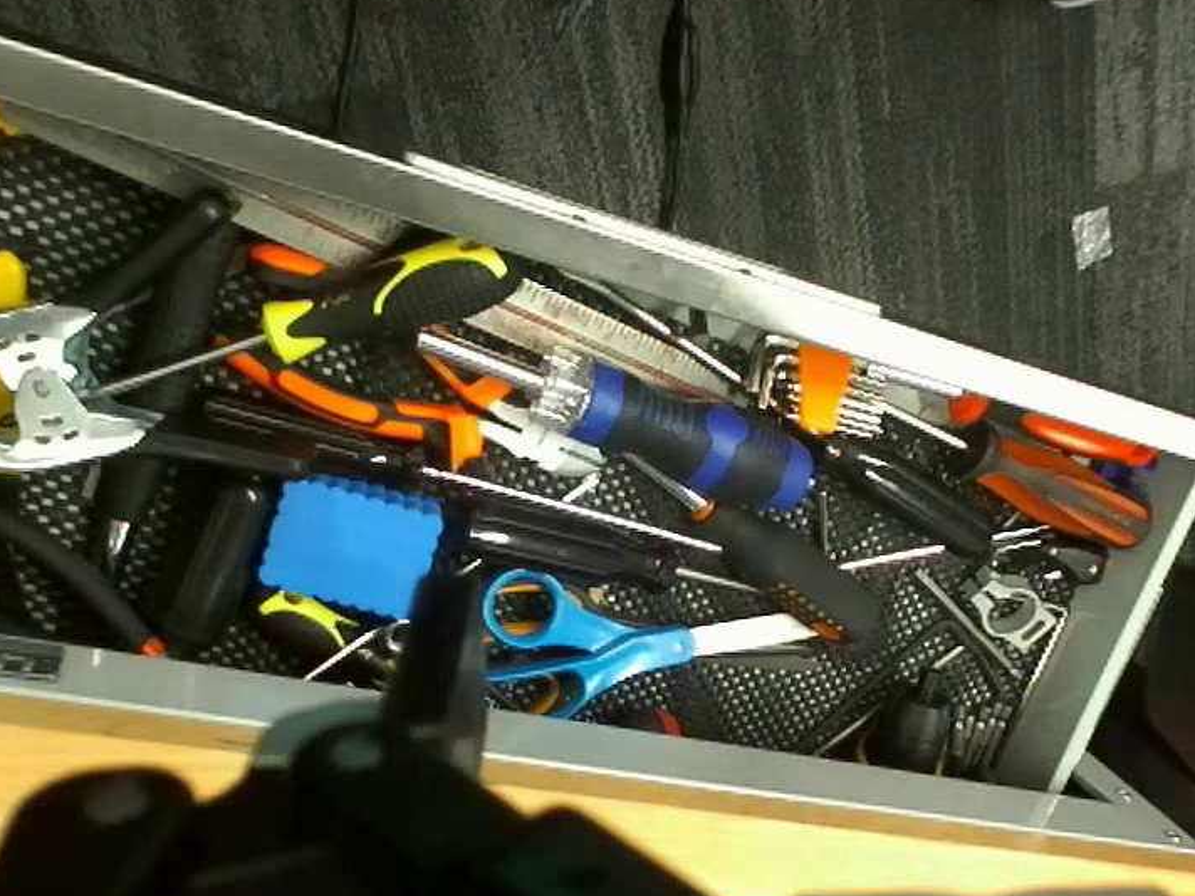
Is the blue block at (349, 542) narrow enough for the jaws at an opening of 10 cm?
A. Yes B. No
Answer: A. Yes
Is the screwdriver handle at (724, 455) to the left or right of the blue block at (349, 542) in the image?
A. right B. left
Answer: A. right
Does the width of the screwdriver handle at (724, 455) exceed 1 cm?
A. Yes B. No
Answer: A. Yes
